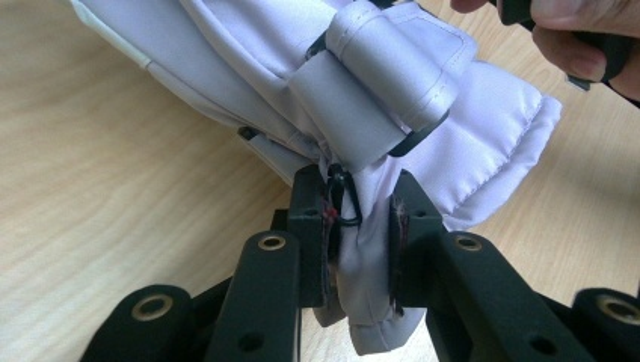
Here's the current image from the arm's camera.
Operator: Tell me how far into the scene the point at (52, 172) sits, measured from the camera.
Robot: 6.1 in
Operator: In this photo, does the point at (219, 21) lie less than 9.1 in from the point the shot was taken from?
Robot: Yes
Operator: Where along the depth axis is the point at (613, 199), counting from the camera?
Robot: 9.5 in
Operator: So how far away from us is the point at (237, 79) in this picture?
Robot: 4.2 in
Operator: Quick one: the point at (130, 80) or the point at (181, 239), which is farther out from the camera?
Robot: The point at (130, 80)
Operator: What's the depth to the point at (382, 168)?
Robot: 3.6 in
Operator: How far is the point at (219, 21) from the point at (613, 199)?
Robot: 11.6 in
